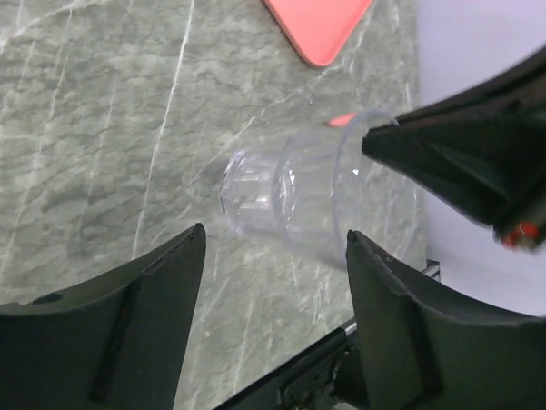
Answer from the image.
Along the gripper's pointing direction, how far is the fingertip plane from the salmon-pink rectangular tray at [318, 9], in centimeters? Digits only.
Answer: 32.9
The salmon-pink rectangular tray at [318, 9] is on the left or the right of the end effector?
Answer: right
